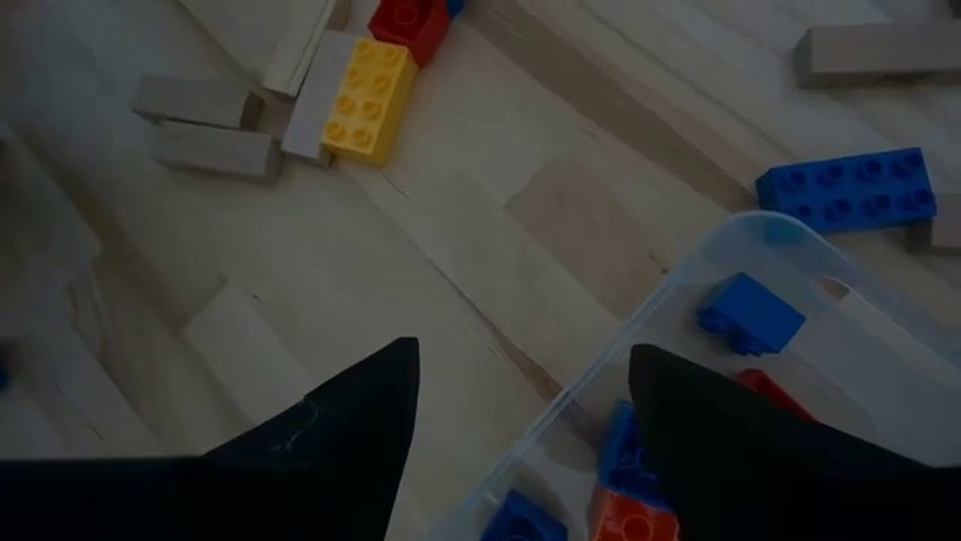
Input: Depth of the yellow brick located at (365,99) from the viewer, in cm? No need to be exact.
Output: 26 centimeters.
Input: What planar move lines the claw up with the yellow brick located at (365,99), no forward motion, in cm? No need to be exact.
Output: Left 8 centimeters and up 5 centimeters.
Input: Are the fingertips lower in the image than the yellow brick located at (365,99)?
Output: Yes.
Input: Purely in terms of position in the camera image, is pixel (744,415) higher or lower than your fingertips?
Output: Lower.
